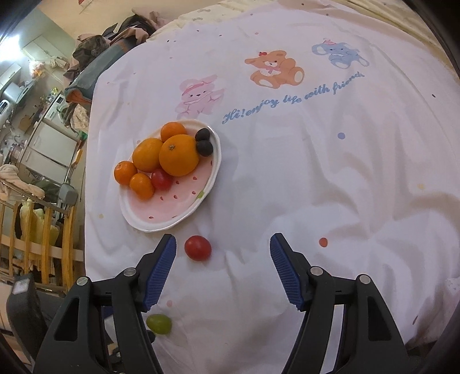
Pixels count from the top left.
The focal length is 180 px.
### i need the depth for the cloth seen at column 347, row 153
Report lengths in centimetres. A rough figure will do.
About 17 cm.

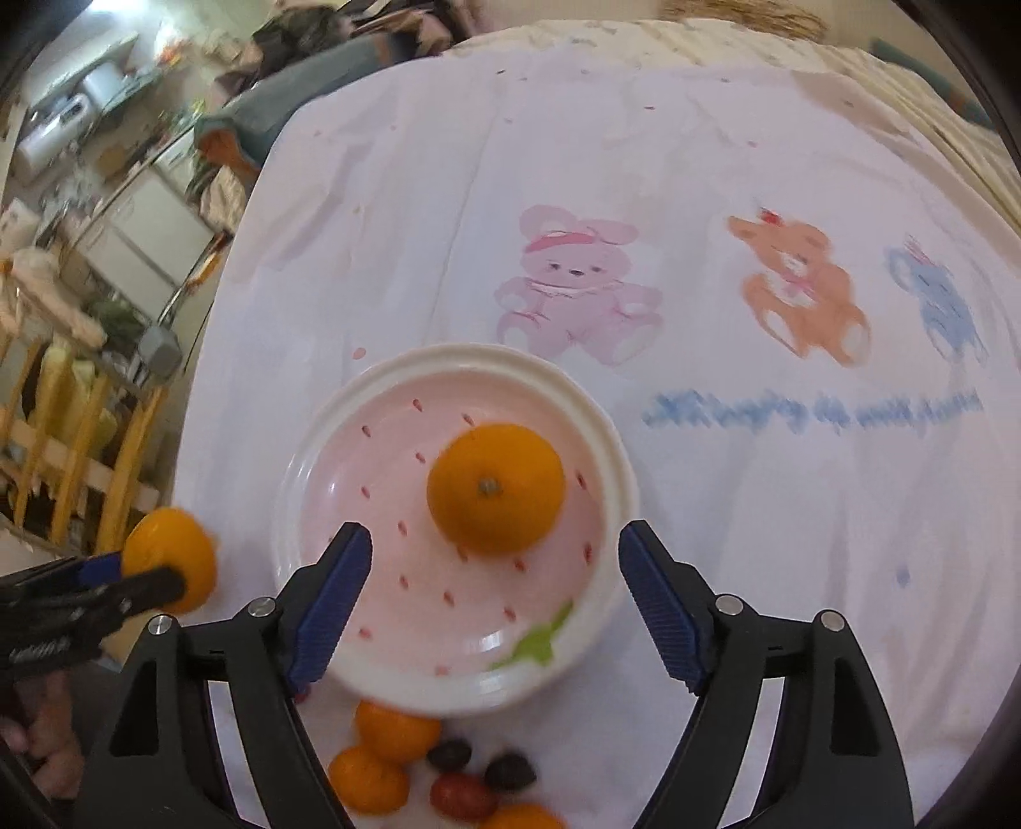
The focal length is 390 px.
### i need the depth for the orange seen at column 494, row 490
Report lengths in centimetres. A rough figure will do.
About 16 cm.

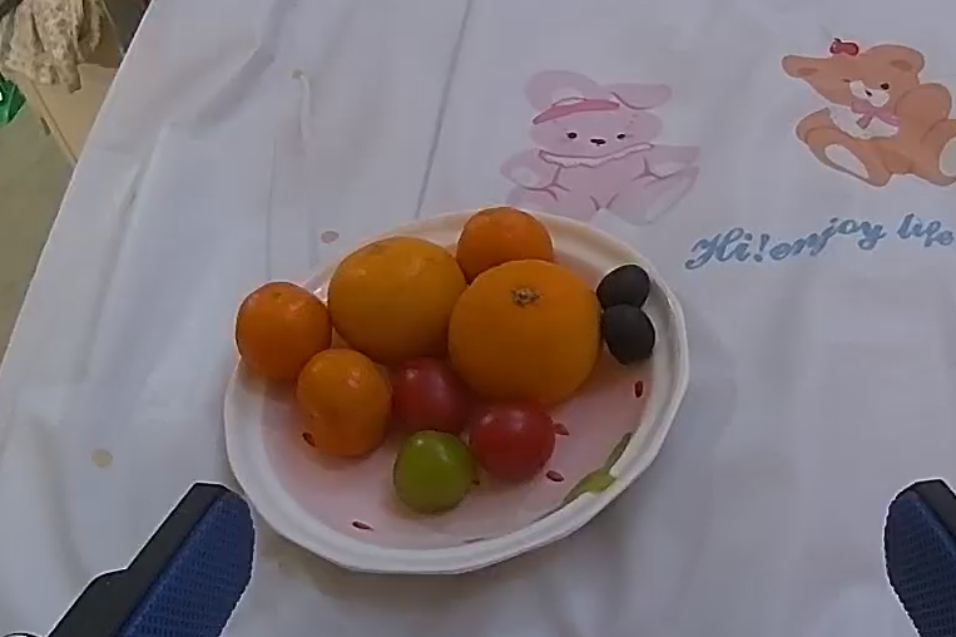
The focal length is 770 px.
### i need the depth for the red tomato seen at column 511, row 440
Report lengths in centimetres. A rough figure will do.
About 29 cm.

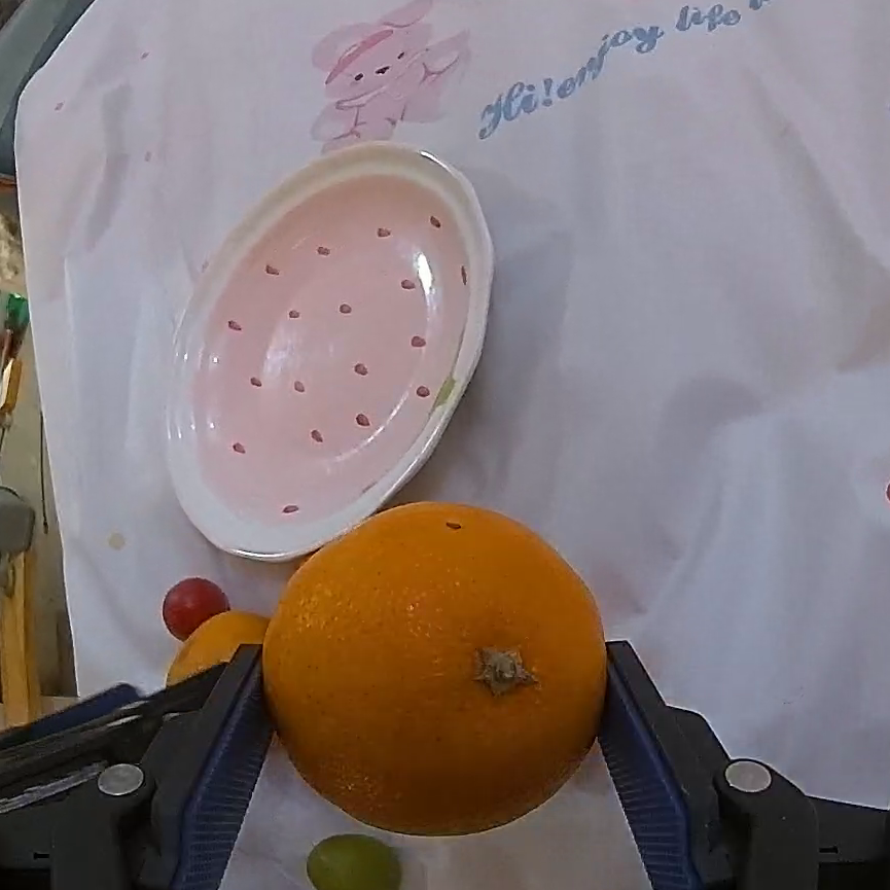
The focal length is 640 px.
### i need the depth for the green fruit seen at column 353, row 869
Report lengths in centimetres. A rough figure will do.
About 19 cm.

